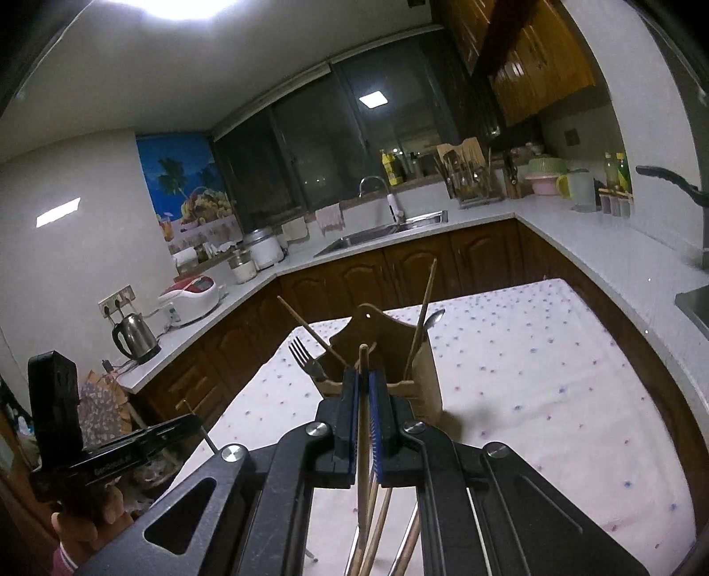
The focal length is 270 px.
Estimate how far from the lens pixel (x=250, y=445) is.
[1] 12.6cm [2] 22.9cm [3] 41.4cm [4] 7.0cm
3
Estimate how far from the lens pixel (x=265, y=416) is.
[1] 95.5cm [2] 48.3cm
2
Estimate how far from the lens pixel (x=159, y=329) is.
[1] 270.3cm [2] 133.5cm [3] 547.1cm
2
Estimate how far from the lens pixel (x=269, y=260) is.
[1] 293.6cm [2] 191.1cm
2
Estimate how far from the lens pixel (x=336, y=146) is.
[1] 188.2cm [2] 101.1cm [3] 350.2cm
1
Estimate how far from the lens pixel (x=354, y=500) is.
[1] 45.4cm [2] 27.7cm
2
